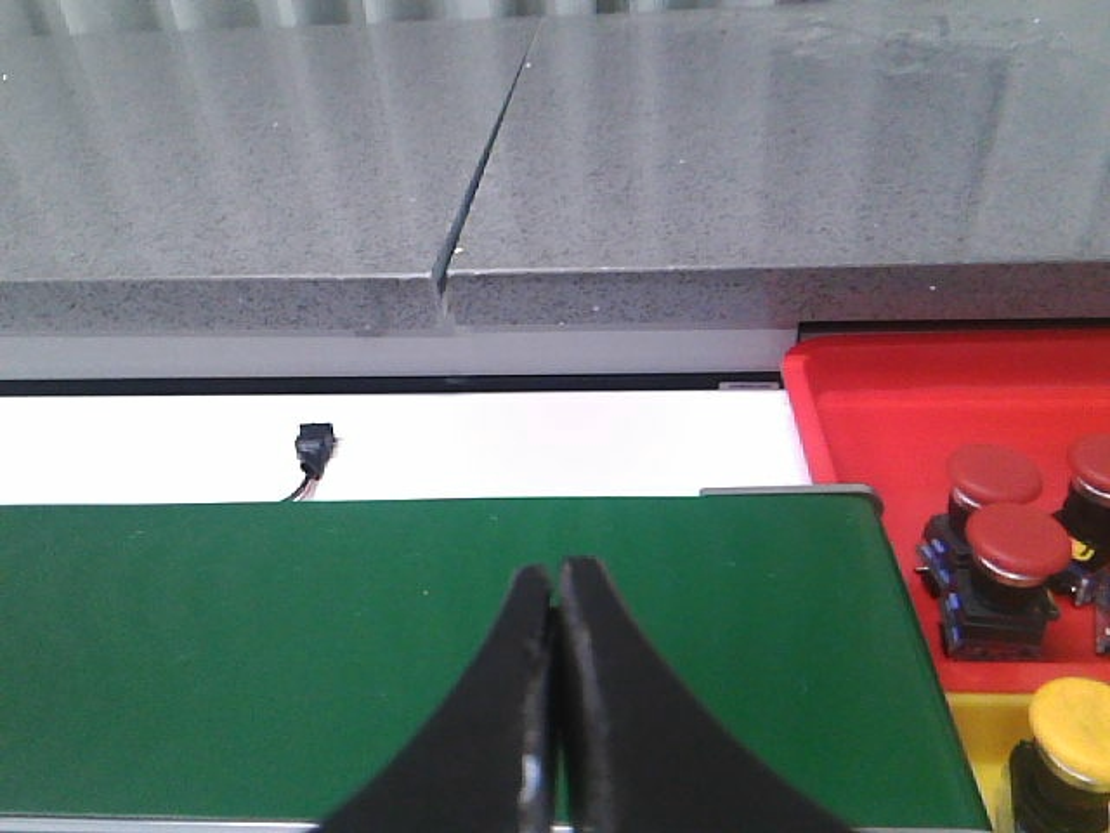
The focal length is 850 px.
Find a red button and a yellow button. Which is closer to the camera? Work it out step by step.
Red button: at (1018, 545), depth ≈ 33.7 cm
Yellow button: at (1069, 710), depth ≈ 28.2 cm
Compare the depths: 28.2 < 33.7
Closer: yellow button
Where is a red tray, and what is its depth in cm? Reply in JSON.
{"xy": [885, 403], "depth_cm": 53.4}
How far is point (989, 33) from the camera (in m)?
0.84
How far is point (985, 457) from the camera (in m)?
0.38
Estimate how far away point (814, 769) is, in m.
0.28
